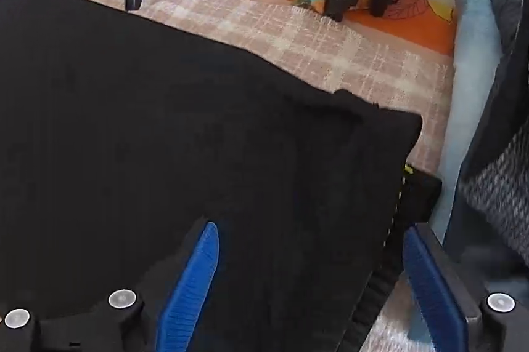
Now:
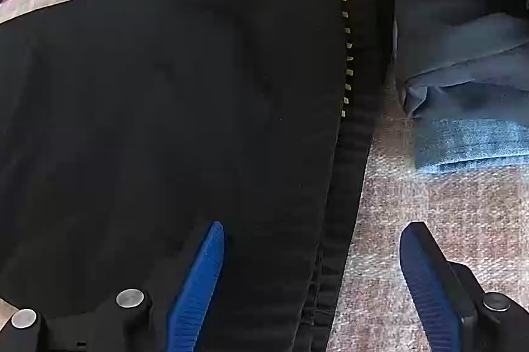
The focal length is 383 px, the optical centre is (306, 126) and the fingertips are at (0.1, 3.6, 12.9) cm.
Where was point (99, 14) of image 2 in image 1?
[152, 47]
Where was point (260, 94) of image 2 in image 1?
[299, 223]
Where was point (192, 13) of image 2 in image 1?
[255, 106]
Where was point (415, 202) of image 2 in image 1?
out of view
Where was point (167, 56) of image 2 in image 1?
[213, 131]
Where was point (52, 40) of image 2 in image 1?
[92, 42]
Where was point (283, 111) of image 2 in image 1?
[320, 256]
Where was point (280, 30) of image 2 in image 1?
[338, 178]
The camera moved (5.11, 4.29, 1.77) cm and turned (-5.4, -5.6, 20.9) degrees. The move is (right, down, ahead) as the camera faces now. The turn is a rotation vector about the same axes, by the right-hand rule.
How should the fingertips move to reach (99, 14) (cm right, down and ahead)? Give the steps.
Same point in image 1: (152, 47)
Lens distortion: too large to triangulate
Estimated depth ≈ 24.0 cm
Right of the camera ≈ -15.0 cm
Down from the camera ≈ -8.1 cm
Offset = (right, down, depth) - fingertips = (-15.0, -8.1, 24.0) - (0.1, 3.6, 12.9) = (-15.1, -11.7, 11.1) cm
Between the fingers? no
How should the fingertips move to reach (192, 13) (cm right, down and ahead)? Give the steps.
Same point in image 1: (255, 106)
Lens distortion: too large to triangulate
Estimated depth ≈ 20.4 cm
Right of the camera ≈ -6.5 cm
Down from the camera ≈ -6.4 cm
Offset = (right, down, depth) - fingertips = (-6.5, -6.4, 20.4) - (0.1, 3.6, 12.9) = (-6.6, -10.0, 7.5) cm
Between the fingers? no
